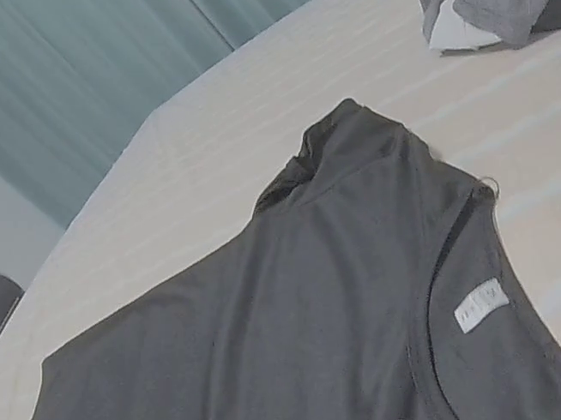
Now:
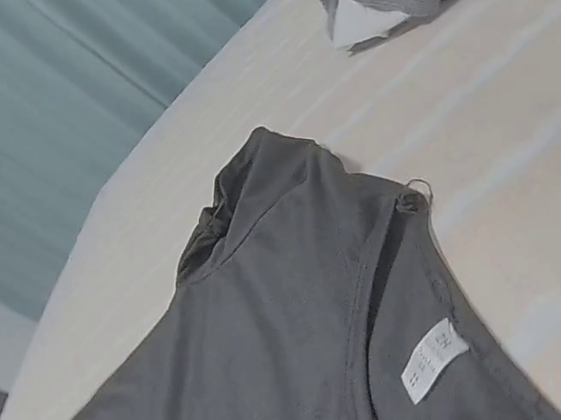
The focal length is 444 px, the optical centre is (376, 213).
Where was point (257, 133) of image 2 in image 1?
[346, 103]
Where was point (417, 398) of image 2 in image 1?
[466, 329]
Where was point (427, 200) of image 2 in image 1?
[494, 194]
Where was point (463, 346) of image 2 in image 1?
[505, 300]
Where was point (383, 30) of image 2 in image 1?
[476, 45]
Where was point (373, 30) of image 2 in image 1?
[467, 42]
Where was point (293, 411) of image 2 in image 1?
[361, 326]
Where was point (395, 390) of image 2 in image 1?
[449, 321]
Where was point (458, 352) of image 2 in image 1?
[501, 303]
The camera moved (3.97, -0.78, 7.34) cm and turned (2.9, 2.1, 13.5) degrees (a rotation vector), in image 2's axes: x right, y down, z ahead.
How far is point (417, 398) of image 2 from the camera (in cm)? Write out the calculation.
In image 1: (466, 329)
Lens distortion: too large to triangulate
Estimated depth ~ 16.5 cm
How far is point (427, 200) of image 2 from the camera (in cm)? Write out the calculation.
In image 1: (494, 194)
Lens distortion: small
Without the rotation = (494, 194) rotated by (-2.9, -2.1, -13.5) degrees = (472, 192)
Disparity in x = 472 - 427 = 45 px
Pixels from centre = 472 - 376 = 96 px
Depth = (focal length * move right - pixels from centre * move ahead) / disparity = (444 * 3.97 - 96 * 7.34) / 45 = (1762.68 - 704.64) / 45 = 1058.04 / 45 = 23.5 cm
